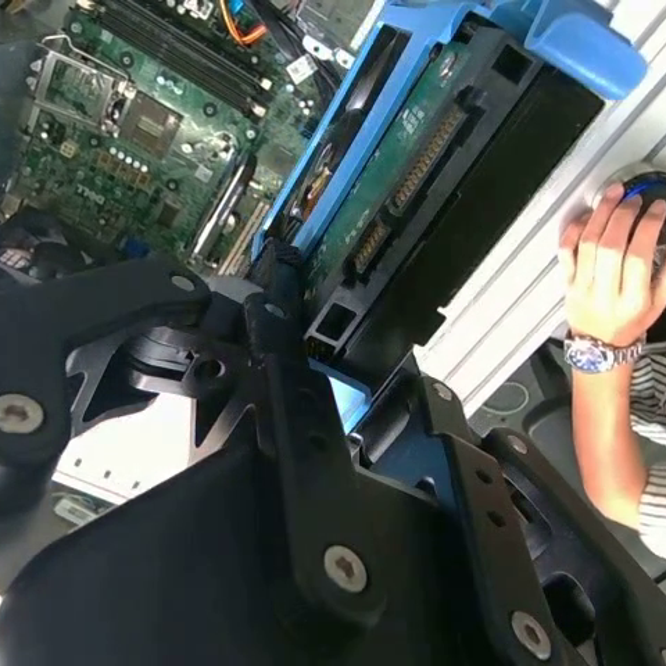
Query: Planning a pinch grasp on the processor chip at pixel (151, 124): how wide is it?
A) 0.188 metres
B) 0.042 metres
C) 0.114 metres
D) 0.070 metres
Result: B)
